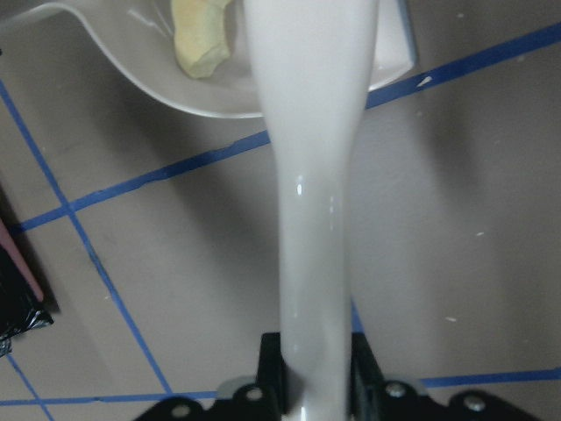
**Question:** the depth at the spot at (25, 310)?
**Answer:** roughly 16.7 inches

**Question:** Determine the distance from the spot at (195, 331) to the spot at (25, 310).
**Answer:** roughly 7.2 inches

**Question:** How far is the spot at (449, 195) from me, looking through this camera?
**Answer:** roughly 10.8 inches

